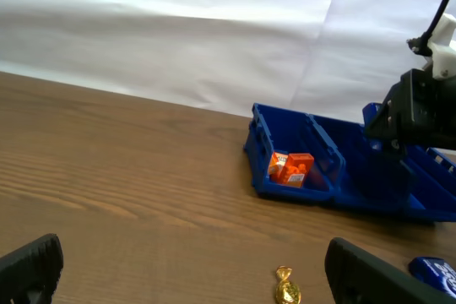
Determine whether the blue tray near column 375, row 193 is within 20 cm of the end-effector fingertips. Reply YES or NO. NO
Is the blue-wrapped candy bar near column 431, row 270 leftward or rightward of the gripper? right
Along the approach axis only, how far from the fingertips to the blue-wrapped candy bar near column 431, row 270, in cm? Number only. 15.4
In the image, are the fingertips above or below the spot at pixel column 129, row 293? above
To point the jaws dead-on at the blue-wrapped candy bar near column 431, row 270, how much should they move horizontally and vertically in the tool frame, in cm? 25.7 to the right; 17.3 down
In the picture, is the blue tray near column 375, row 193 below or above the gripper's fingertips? above
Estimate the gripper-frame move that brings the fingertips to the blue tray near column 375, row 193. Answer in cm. 26.7 to the right; 16.7 down; 28.9 forward
